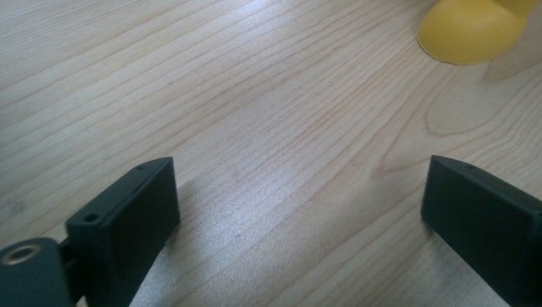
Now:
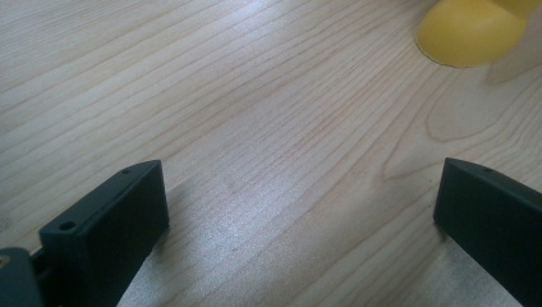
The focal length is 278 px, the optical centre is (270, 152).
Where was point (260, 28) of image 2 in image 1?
[265, 24]
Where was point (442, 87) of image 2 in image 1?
[442, 84]
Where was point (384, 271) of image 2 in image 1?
[380, 258]
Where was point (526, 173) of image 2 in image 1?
[520, 167]
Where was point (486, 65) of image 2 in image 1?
[485, 63]
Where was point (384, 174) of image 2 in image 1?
[383, 166]
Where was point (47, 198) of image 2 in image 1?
[59, 184]
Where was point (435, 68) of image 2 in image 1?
[435, 65]
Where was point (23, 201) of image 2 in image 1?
[36, 186]
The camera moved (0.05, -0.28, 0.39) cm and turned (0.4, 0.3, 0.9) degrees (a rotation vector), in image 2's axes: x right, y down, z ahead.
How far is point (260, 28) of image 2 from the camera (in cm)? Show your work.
Match in image 1: (265, 24)
Lens distortion: small
With the camera's turn undone = (265, 24) rotated by (-0.4, -0.3, -0.9) degrees = (262, 26)
Shift in x = 262 - 260 = 2 px, too small to triangulate
Depth by eye ≈ 13.9 cm
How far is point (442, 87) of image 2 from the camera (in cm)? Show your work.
Match in image 1: (442, 84)
Lens distortion: small
With the camera's turn undone = (442, 84) rotated by (-0.4, -0.3, -0.9) degrees = (439, 84)
Shift in x = 439 - 442 = -3 px, too small to triangulate
Depth by eye ≈ 12.3 cm
